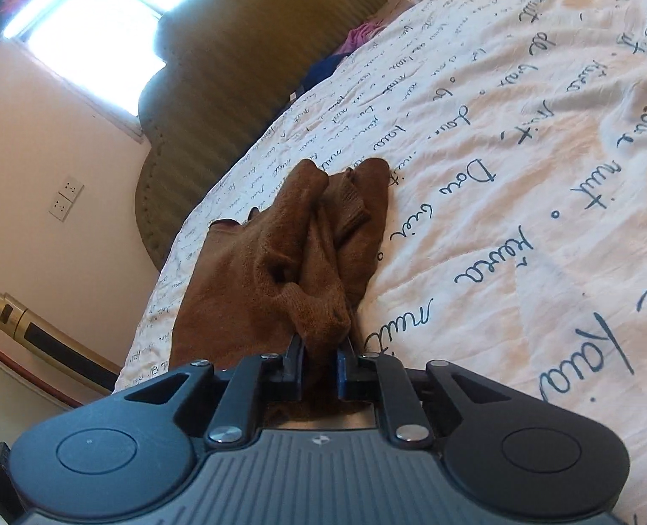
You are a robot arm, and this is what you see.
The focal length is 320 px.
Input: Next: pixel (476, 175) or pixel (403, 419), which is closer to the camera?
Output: Pixel (403, 419)
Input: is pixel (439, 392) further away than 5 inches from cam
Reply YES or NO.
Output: NO
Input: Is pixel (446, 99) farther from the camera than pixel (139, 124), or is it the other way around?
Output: Pixel (139, 124)
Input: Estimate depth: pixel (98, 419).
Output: 2.0 inches
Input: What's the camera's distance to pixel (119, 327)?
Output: 41.9 inches
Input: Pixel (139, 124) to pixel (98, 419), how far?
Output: 54.2 inches
